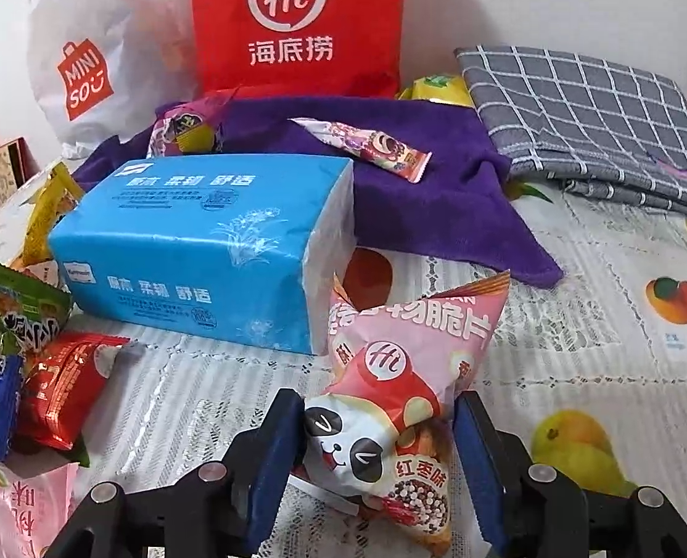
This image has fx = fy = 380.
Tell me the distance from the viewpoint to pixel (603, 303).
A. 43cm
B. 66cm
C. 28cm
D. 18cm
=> D
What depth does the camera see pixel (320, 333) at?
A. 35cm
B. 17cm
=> B
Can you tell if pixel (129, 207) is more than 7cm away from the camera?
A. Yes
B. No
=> A
